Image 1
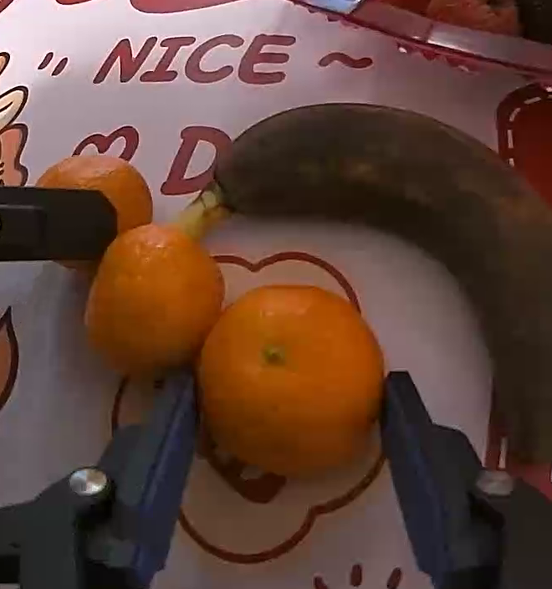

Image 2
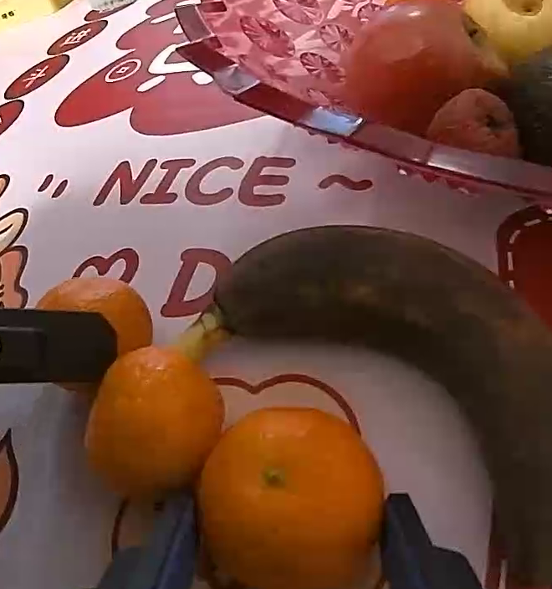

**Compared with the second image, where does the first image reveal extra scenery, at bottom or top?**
bottom

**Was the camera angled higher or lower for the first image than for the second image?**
lower

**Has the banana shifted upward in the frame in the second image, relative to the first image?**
no

